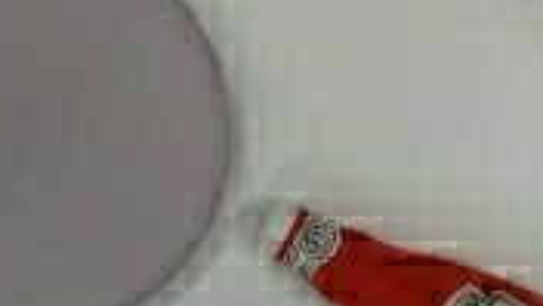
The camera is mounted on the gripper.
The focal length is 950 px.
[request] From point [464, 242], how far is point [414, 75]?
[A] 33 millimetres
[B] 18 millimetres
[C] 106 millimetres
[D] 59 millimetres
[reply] [C] 106 millimetres
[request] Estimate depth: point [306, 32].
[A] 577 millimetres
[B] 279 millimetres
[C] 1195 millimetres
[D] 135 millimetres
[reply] [A] 577 millimetres
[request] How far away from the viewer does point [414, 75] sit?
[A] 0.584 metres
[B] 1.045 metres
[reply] [A] 0.584 metres
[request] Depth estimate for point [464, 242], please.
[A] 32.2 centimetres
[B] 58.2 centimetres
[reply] [B] 58.2 centimetres
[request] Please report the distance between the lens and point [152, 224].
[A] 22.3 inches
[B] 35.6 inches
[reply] [A] 22.3 inches
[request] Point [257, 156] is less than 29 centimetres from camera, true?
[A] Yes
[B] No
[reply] [B] No
